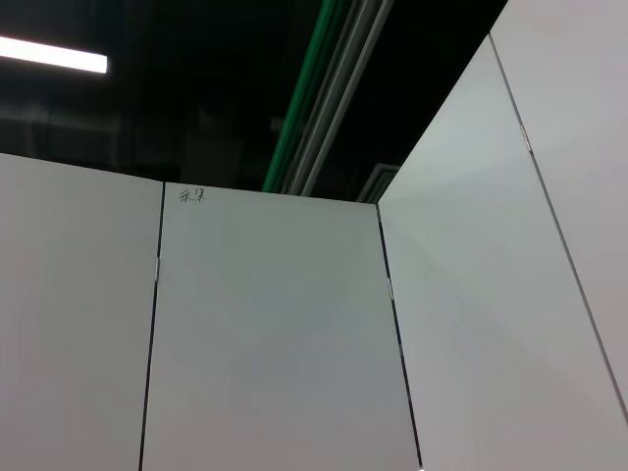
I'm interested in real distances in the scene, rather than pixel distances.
The distance from the spot at (64, 136) to the spot at (158, 108) is 0.47 meters.
Of the spot at (21, 89) and the spot at (474, 235), the camera is closer to the spot at (474, 235).
From the lens, the spot at (442, 427) is about 0.79 meters away.
Straight-line distance, the spot at (442, 427) to the spot at (21, 89): 1.85 meters.
As for the spot at (158, 108) and the spot at (259, 207), the farther away is the spot at (158, 108).
